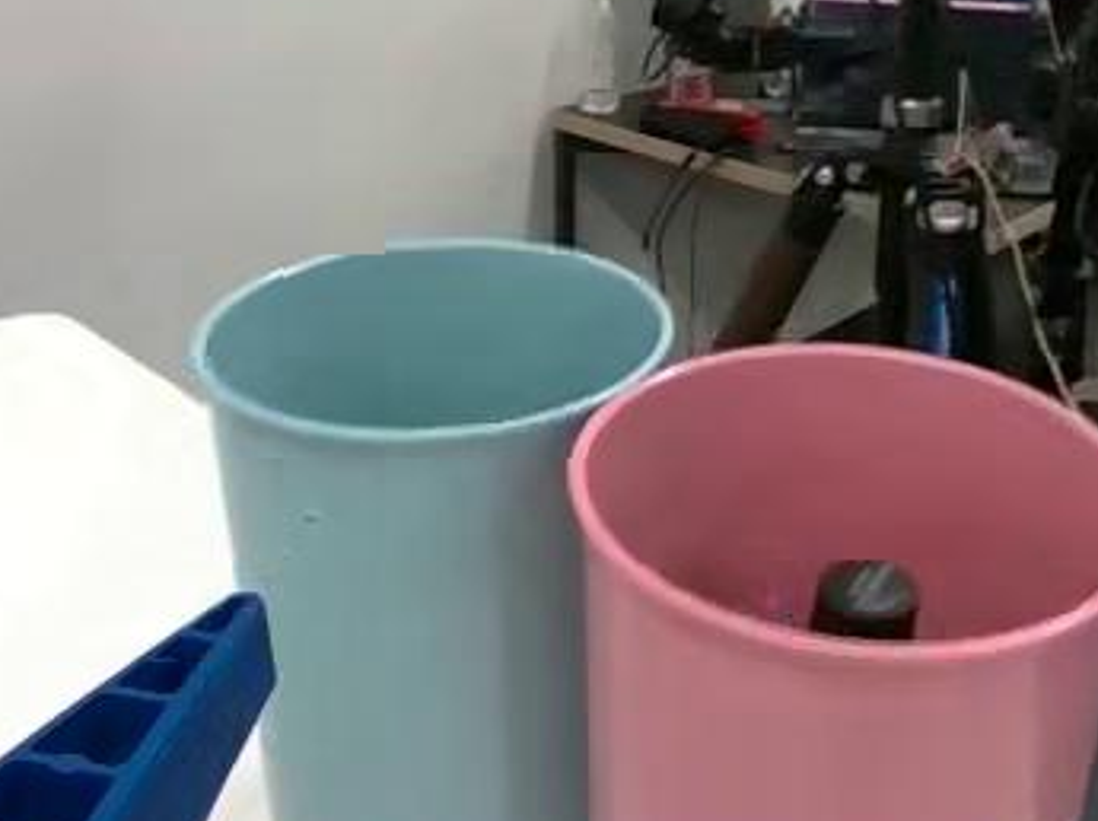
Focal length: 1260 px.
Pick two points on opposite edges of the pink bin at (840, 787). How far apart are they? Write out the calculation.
Actual size ≈ 13.8 cm
Edges: (593, 787), (1083, 787)
Size in the image = 1083 - 593 = 490 px
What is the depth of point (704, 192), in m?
2.27
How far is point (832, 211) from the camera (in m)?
0.96
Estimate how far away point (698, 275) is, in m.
2.37
